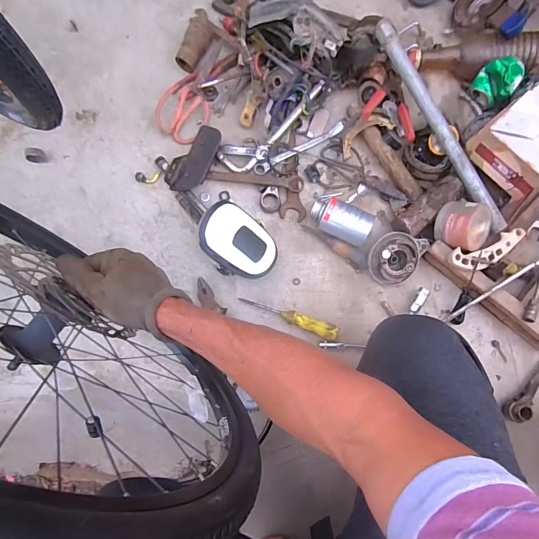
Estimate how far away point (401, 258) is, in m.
0.66
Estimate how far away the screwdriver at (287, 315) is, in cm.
68.7
